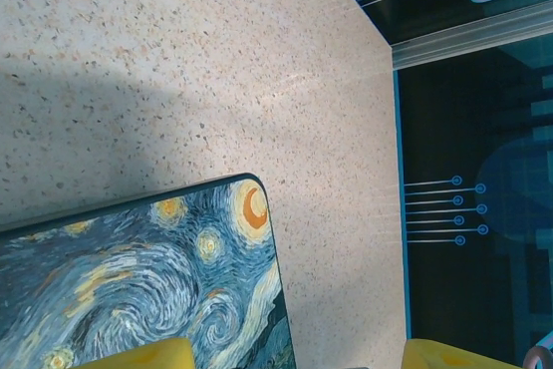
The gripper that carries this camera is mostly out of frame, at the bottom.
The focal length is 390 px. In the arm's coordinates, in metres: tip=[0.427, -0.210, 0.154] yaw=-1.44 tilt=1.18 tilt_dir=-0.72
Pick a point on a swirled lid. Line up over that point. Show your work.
Swirled lid: pixel (123, 276)
Spot straight below the gripper: (121, 338)
Error right in the picture ≈ -0.002 m
Error up in the picture ≈ 0.019 m
Picture right, in the arm's axes = (cos(yaw), sin(yaw)) = (cos(-1.44), sin(-1.44)) = (0.130, -0.991)
Picture up, in the arm's axes = (-sin(yaw), cos(yaw)) = (0.991, 0.130)
Move = error right × picture right + error up × picture up = -0.002 × (0.130, -0.991) + 0.019 × (0.991, 0.130) = (0.019, 0.004) m
Target = tip + move = (0.427, -0.210) + (0.019, 0.004) = (0.446, -0.206) m
Length of the move = √(0.019² + 0.004²) = 0.019 m
Lined up before the move (within 0.02 m)? 0.019 < 0.02, so yes
